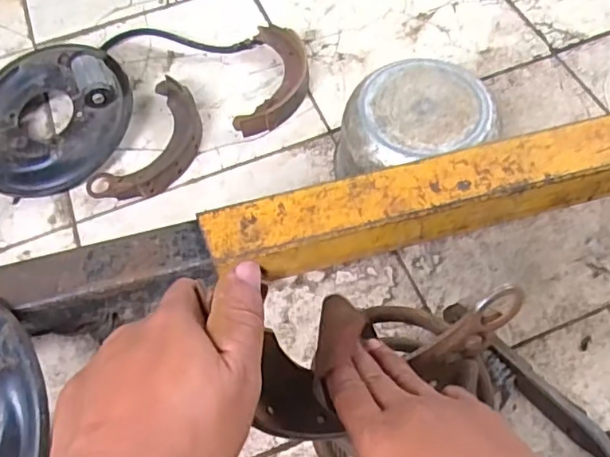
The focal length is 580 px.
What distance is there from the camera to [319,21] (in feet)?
3.299

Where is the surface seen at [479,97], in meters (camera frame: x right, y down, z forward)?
(0.225, -0.169, 0.750)

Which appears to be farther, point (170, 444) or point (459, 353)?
point (459, 353)

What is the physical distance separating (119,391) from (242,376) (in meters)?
0.050

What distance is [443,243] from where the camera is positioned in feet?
2.588

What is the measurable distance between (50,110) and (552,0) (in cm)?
85.9

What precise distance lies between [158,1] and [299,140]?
415 millimetres

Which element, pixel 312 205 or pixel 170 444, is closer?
pixel 170 444

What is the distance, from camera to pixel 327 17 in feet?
3.312

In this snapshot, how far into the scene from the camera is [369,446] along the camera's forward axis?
0.975 ft

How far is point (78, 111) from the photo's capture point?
88.2cm

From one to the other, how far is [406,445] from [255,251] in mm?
350

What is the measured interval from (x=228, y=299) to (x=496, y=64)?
2.682 ft

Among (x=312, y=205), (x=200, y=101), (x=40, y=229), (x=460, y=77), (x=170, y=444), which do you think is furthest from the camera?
(x=200, y=101)

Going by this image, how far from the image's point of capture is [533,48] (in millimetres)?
953

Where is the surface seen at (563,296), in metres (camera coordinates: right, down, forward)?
(0.330, 0.087, 0.744)

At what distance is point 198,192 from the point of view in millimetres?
856

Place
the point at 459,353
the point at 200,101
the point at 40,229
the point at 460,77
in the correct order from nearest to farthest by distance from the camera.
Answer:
the point at 459,353 < the point at 460,77 < the point at 40,229 < the point at 200,101

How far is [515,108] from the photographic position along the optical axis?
35.61 inches

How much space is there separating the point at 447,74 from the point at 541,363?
0.384 metres

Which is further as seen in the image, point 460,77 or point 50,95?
point 50,95

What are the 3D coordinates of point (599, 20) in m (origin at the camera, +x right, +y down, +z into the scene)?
(0.491, -0.348, 0.973)

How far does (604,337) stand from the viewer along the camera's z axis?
0.715 metres
